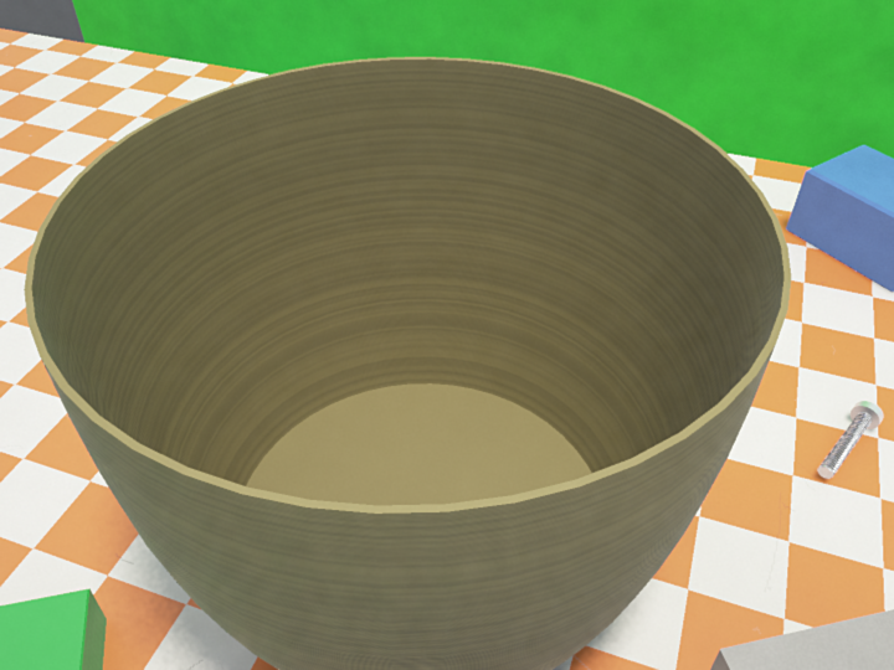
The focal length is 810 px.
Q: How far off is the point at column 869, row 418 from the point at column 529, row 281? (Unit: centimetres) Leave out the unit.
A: 15
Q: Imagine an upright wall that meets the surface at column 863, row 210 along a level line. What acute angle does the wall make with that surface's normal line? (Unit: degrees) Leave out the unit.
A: 89
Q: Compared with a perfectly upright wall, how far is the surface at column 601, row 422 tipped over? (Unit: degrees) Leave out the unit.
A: 19
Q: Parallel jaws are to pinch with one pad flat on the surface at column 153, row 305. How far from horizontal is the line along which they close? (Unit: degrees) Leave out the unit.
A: 5
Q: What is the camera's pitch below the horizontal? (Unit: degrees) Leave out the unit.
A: 42
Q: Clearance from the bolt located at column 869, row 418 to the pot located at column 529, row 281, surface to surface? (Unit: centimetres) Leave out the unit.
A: 8
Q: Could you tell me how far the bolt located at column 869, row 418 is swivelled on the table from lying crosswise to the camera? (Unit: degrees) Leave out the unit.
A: 47
